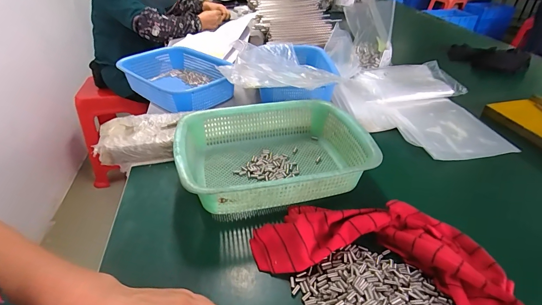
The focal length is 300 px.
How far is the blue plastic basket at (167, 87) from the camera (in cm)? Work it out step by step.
Edges: (124, 73), (230, 63)
Actual size ≈ 27.2 cm
Size in pixels = √((230 − 124)² + (73 − 63)²) = 106 px
Depth = focal length × actual size / size in pixels = 300 × 27.2 / 106 = 77.0 cm
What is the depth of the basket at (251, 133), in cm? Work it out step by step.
Edges: (177, 174), (378, 146)
Actual size ≈ 33.7 cm
Size in pixels = √((378 − 177)² + (174 − 146)²) = 203 px
Depth = focal length × actual size / size in pixels = 300 × 33.7 / 203 = 49.8 cm
